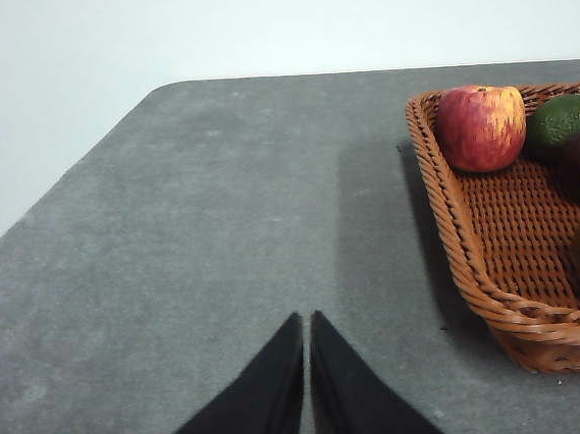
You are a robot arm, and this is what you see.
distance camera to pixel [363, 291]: 0.298 m
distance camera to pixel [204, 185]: 0.438 m
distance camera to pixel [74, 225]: 0.398 m
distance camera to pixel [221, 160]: 0.480 m
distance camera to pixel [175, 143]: 0.531 m
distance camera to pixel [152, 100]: 0.689 m
